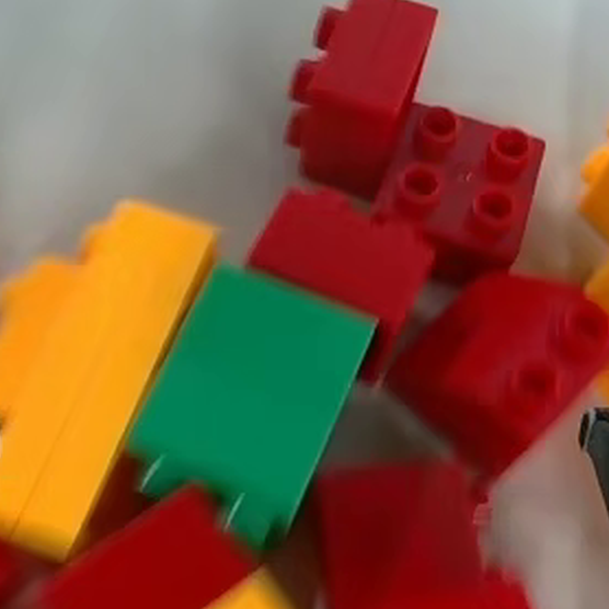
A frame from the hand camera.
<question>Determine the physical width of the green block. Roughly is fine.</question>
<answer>3 centimetres.</answer>
